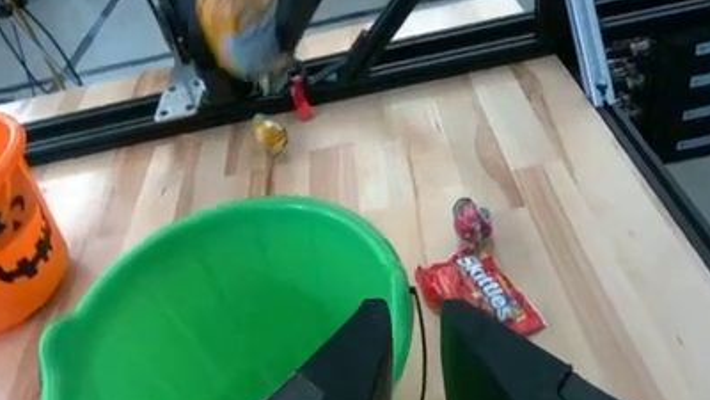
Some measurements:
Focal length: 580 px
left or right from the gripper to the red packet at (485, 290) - right
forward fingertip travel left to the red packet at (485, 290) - 10 inches
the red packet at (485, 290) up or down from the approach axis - down
